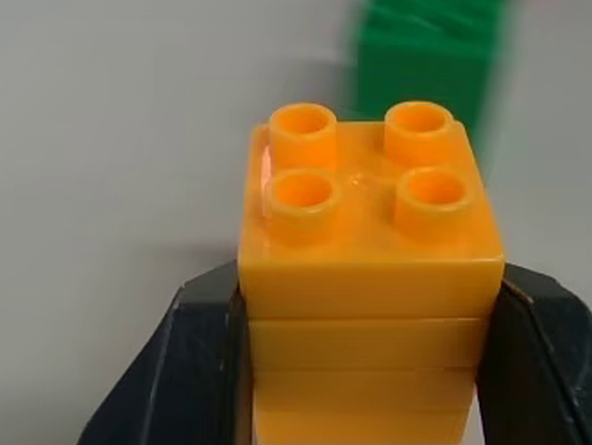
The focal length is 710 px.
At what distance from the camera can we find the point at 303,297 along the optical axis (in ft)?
0.28

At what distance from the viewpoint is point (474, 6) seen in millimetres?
141

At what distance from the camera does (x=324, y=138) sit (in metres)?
0.09

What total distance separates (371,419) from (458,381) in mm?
14

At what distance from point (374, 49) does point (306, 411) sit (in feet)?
0.24

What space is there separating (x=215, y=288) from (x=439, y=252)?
0.03 metres

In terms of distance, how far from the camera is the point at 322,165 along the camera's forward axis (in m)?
0.10

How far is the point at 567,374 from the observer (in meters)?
0.07

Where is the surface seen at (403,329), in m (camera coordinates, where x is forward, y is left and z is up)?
(0.090, -0.014, -0.014)

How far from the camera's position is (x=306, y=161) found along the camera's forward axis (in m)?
0.09

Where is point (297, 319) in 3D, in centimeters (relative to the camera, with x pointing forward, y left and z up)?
(8.9, 0.0, -1.2)

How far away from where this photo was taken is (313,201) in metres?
0.09

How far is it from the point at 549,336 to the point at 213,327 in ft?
0.12

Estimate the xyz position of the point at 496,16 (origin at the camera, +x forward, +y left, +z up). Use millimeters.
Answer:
(140, -39, 40)

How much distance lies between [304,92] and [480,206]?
91 mm

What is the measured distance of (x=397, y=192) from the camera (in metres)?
0.09

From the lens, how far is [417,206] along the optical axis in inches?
3.27
